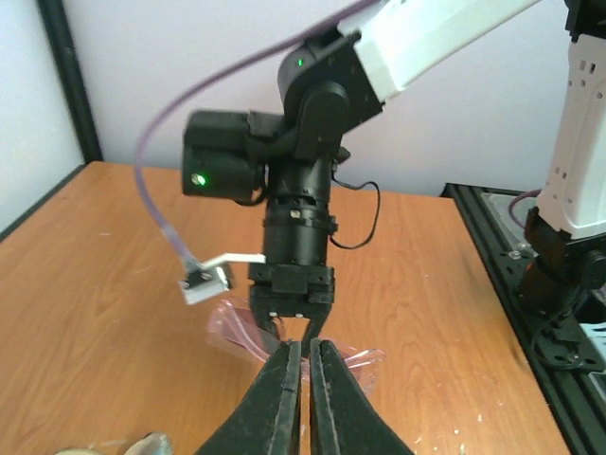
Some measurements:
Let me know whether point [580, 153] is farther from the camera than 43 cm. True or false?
False
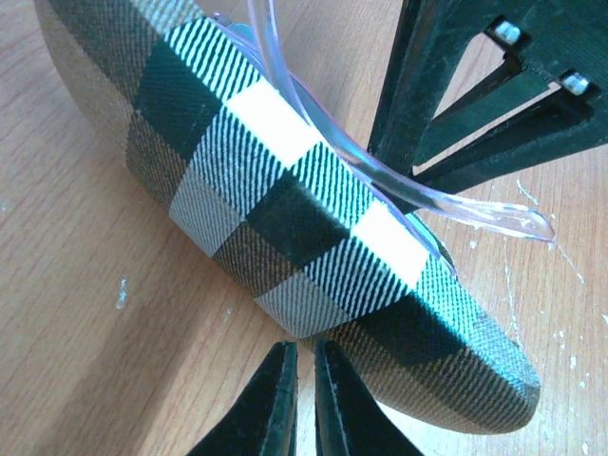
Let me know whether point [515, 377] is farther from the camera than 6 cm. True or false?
True
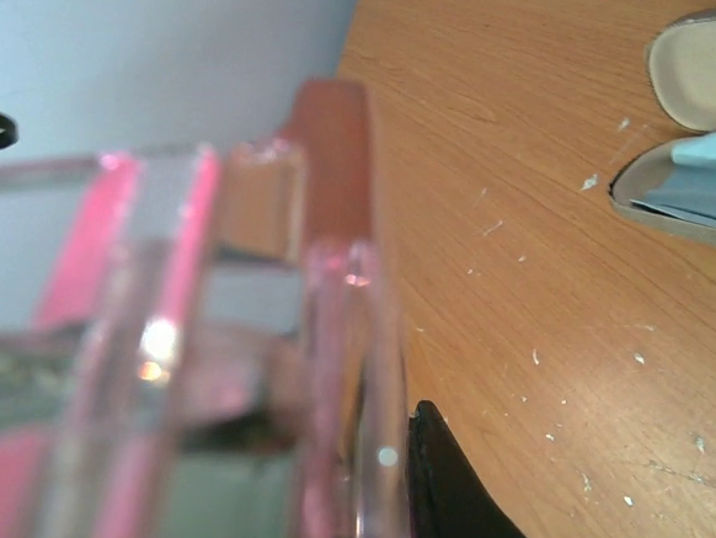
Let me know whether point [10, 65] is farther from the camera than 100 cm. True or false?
False
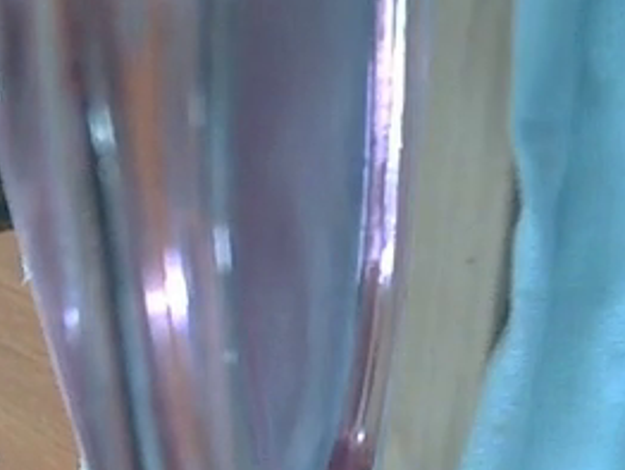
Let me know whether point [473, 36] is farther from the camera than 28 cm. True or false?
False
